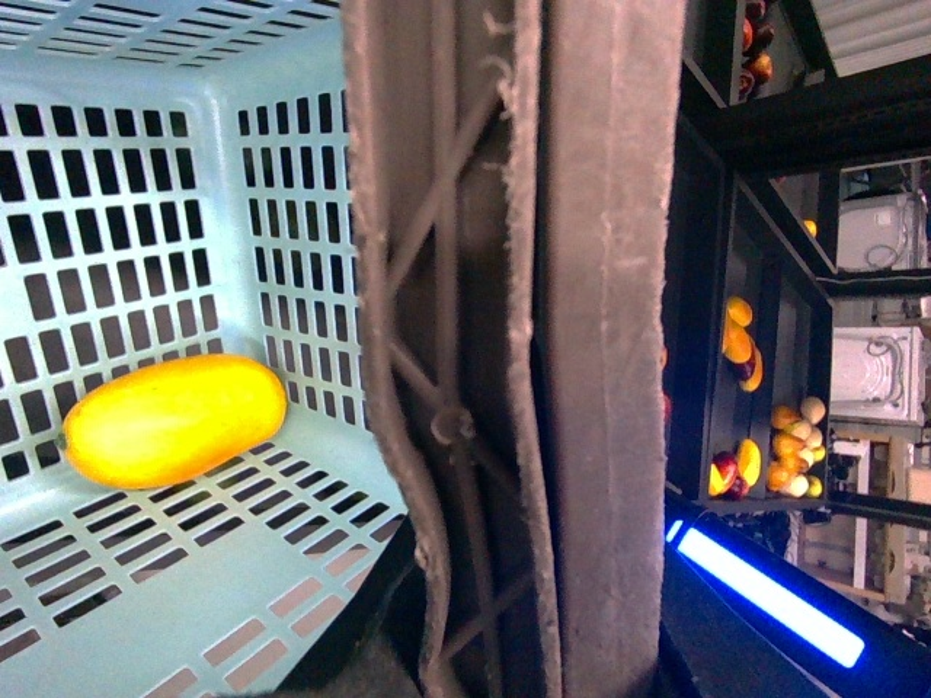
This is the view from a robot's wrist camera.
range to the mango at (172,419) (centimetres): 28
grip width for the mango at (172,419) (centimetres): 6
